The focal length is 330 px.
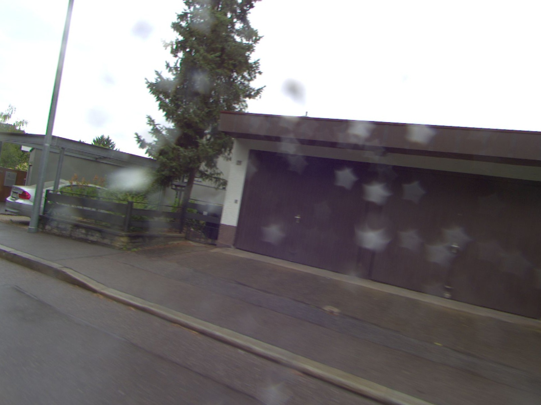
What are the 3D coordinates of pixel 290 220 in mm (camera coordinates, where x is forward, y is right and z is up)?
(7361, 453, -378)

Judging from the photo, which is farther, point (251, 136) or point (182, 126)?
point (182, 126)

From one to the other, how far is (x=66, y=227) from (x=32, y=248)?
5.05ft

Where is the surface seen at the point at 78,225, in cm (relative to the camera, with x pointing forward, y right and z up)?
(782, -435, -51)

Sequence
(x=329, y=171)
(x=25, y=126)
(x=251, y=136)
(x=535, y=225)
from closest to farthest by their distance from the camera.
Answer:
(x=535, y=225) → (x=329, y=171) → (x=251, y=136) → (x=25, y=126)

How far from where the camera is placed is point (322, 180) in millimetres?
7102

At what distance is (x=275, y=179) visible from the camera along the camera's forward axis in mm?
7566

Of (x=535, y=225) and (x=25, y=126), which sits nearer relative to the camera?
(x=535, y=225)

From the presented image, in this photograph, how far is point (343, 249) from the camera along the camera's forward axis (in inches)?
268

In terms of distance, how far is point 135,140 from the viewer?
8.08 meters

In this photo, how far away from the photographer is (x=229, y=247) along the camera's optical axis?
7.88m

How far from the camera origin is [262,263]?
673 cm

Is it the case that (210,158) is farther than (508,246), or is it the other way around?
(210,158)

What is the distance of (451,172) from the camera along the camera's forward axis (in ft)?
20.0

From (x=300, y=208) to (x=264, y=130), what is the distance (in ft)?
5.85

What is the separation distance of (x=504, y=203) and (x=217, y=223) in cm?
604

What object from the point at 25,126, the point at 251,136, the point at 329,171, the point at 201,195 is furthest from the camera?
the point at 25,126

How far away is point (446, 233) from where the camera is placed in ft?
19.9

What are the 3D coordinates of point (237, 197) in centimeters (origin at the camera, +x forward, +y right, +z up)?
(796, -77, 11)

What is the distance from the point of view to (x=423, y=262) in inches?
243

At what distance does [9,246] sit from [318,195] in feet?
19.9

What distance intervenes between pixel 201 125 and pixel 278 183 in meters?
2.43

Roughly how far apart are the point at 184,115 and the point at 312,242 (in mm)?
4324
